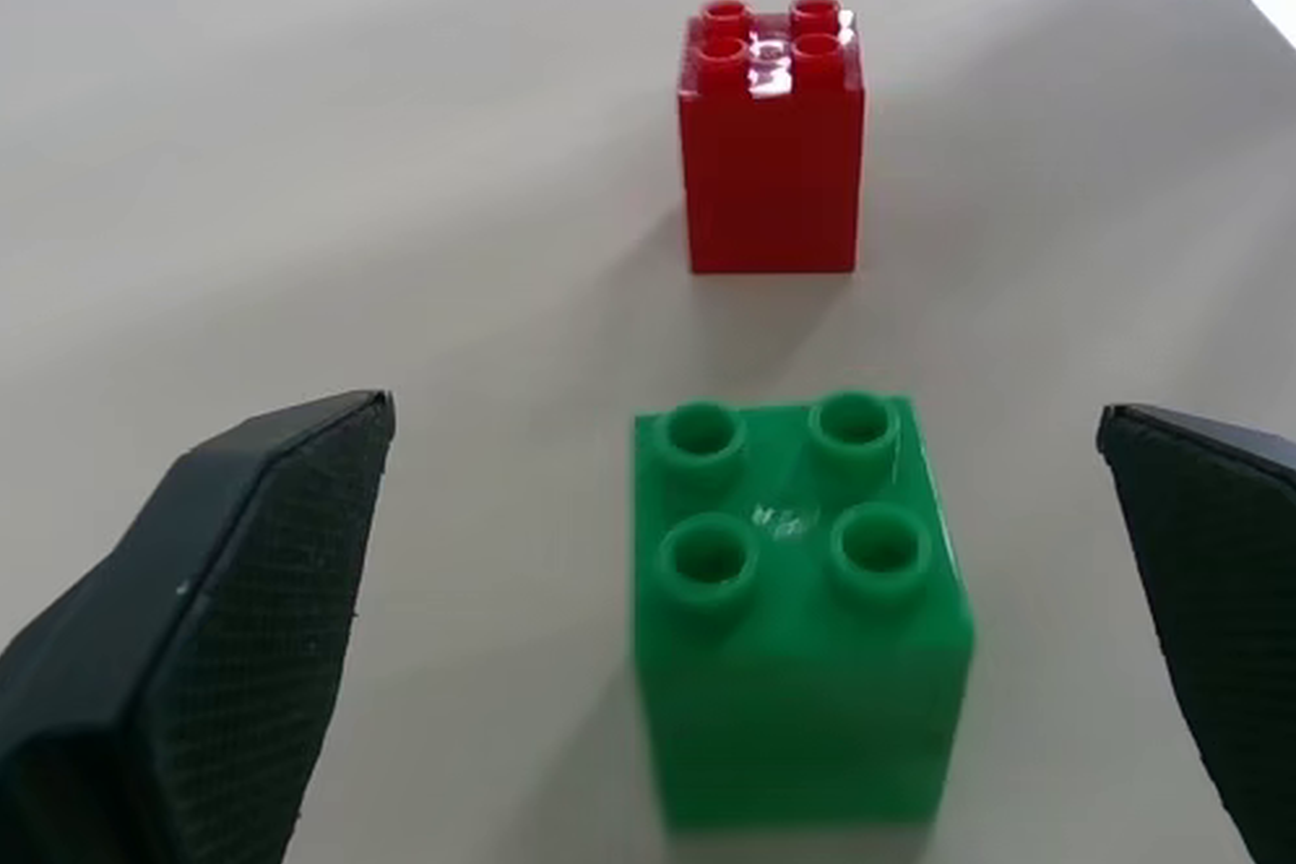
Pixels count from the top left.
To reach where the red cube at <774, 136> sits, must the green cube at <800, 602> move closer to the camera or farther from the camera?
Answer:
farther
Is the red cube at <774, 136> narrow enough to fit between fingers that open to 0.02m? True or false?
Answer:
False
Is the green cube at <800, 602> less than 0.08m in width? True or false?
Answer:
True
